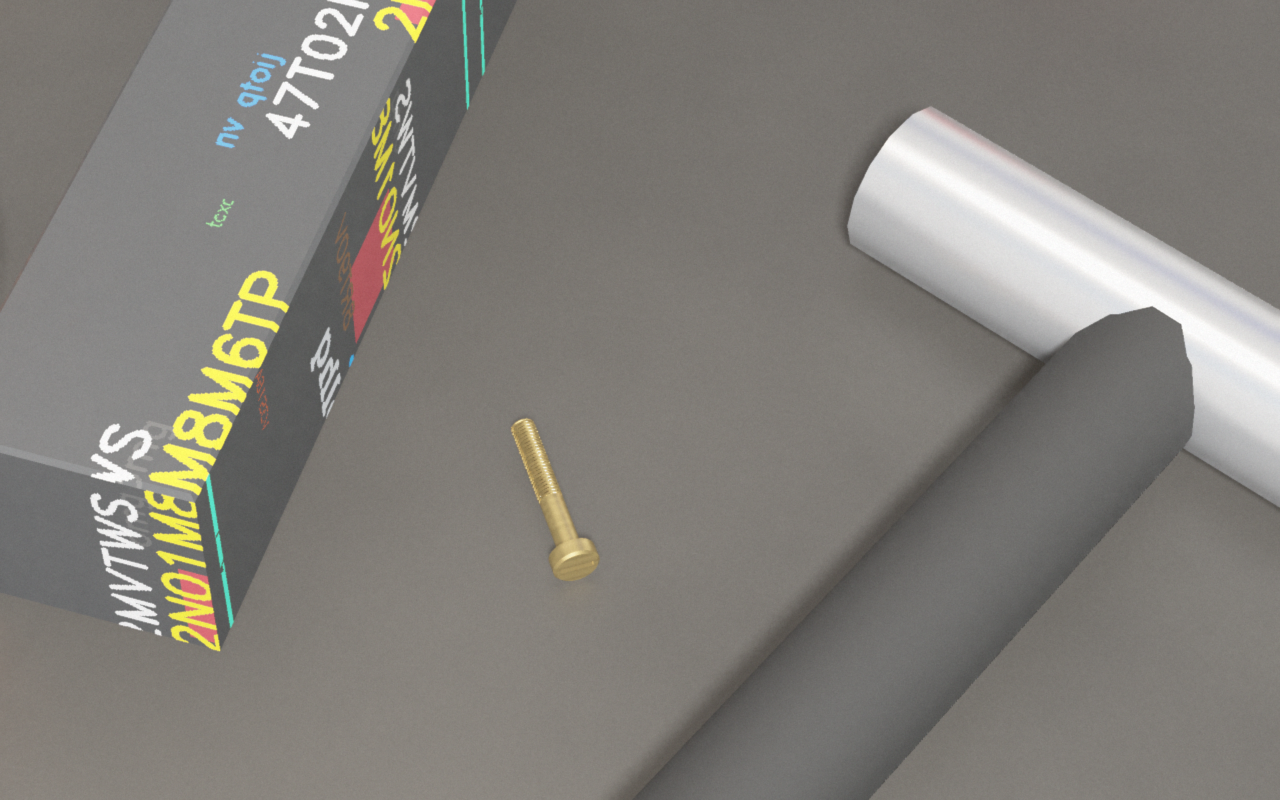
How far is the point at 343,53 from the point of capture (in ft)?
1.606

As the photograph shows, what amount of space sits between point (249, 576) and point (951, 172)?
130 mm

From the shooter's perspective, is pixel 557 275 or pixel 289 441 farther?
pixel 557 275

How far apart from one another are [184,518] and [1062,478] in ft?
0.428

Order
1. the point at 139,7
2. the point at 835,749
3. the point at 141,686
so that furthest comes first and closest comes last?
the point at 139,7 > the point at 141,686 > the point at 835,749

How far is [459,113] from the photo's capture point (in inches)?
20.93

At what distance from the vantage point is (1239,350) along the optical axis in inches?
18.65

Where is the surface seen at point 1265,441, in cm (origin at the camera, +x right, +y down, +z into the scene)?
(9.6, 0.6, 47.1)

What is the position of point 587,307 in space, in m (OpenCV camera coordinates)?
(-0.009, -0.015, 0.510)

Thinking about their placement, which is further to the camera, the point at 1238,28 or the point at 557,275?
the point at 1238,28

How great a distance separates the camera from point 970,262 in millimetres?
492

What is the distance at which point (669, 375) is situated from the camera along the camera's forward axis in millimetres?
502

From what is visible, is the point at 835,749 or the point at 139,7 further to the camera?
the point at 139,7

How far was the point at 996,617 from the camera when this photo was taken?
45.1 cm

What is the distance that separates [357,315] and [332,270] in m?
0.022

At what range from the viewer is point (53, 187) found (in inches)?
20.66

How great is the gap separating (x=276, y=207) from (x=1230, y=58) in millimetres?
182

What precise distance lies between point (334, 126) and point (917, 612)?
0.395ft

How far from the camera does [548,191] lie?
1.725 ft

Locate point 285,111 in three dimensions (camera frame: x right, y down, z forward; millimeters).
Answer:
(-56, -45, 482)

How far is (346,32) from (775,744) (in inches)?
5.54

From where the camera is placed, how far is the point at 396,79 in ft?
1.598

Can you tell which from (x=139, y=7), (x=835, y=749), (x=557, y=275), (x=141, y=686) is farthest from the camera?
(x=139, y=7)
